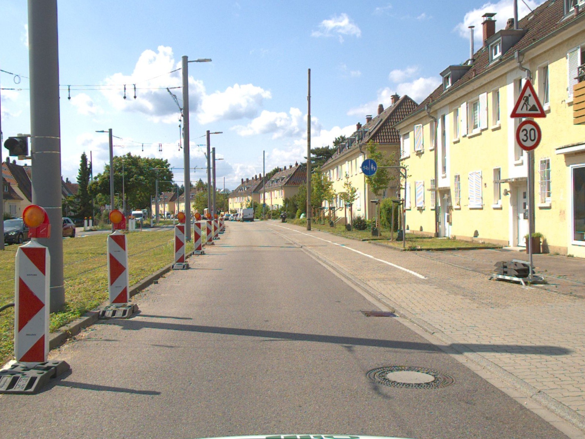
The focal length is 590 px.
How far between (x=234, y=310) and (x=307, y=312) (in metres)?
1.19

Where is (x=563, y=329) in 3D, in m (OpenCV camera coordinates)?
(3.43, 1.32, 7.56)

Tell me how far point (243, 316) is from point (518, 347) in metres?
3.82

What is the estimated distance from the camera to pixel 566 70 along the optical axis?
57.8ft

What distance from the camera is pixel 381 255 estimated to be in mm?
19573

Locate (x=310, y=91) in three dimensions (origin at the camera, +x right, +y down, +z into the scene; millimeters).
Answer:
(1445, -9640, 46559)

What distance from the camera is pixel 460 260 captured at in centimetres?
1703

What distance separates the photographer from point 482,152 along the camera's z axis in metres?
24.1

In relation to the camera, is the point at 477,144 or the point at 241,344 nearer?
the point at 241,344

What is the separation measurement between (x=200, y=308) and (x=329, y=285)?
3.92m

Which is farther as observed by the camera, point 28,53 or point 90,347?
point 28,53

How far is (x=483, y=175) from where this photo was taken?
78.6 ft

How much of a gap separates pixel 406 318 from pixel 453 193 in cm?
1948

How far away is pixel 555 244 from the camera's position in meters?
18.4

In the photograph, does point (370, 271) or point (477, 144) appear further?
point (477, 144)

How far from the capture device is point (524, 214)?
2098 cm

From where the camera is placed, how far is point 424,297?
10.5 m

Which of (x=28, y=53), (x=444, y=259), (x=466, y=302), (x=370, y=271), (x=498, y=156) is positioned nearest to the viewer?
(x=28, y=53)

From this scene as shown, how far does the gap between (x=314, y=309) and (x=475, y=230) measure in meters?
17.0

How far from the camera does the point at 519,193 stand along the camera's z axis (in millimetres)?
21241

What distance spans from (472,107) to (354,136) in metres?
31.0

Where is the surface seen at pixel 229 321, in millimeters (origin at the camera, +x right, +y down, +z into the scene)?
(-906, 1392, 8449)

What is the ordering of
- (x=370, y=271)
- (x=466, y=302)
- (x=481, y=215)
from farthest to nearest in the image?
(x=481, y=215)
(x=370, y=271)
(x=466, y=302)
